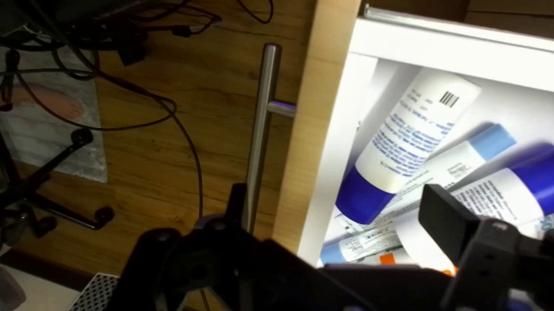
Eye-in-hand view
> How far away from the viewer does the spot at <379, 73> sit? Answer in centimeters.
21.7 centimeters
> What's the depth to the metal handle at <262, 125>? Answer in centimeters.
20.6 centimeters
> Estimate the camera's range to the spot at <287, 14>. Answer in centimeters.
91.3 centimeters
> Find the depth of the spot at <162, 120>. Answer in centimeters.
112.5 centimeters
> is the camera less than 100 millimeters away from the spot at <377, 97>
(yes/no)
no
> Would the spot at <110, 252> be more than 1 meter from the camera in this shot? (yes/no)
yes
